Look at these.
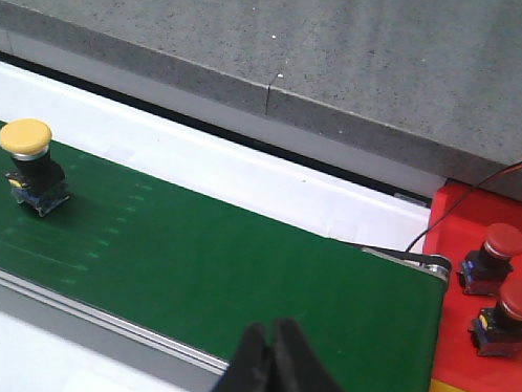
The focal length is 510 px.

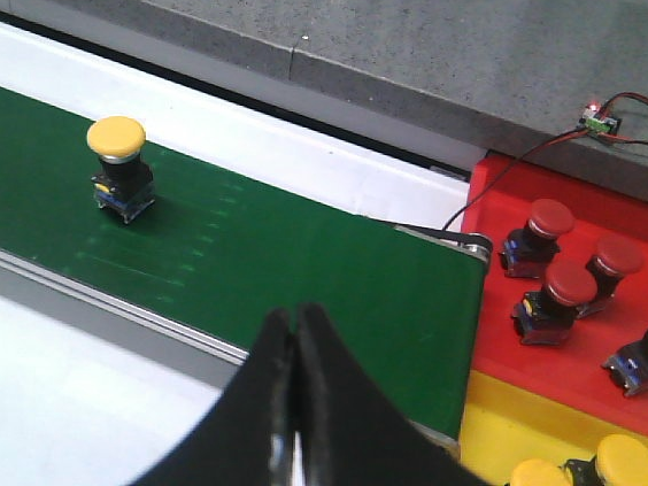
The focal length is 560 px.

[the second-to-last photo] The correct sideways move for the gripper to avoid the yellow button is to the right.
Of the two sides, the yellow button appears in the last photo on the left.
